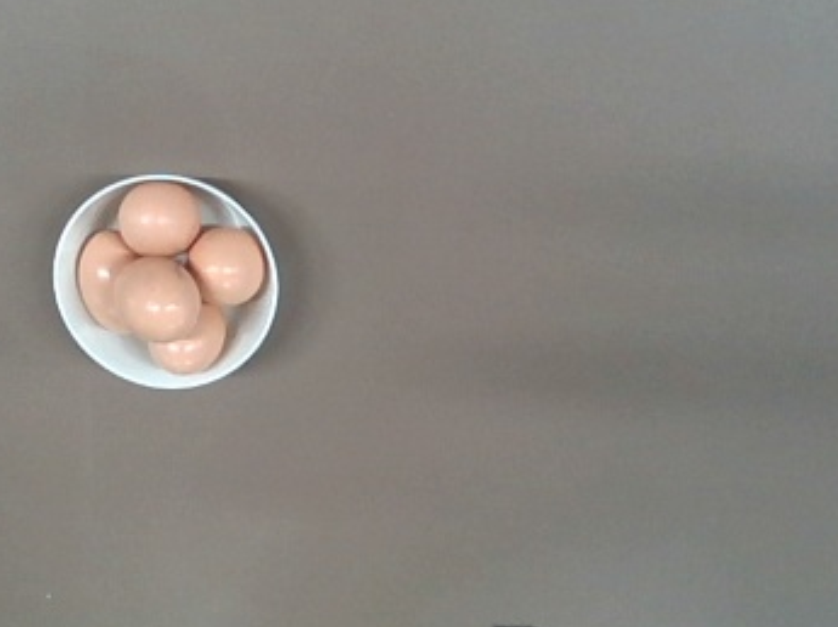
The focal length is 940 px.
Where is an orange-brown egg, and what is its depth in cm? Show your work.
Pixel: (159, 300)
Opposite edges: (115, 300), (200, 300)
Size in the image = 200 - 115 = 85 px
Physical size: about 4.5 cm
Depth = focal length * physical size / size in the image = 940 * 4.5 / 85 = 49.8 cm
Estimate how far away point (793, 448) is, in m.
0.564
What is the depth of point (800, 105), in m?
0.493
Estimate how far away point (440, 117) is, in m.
0.503
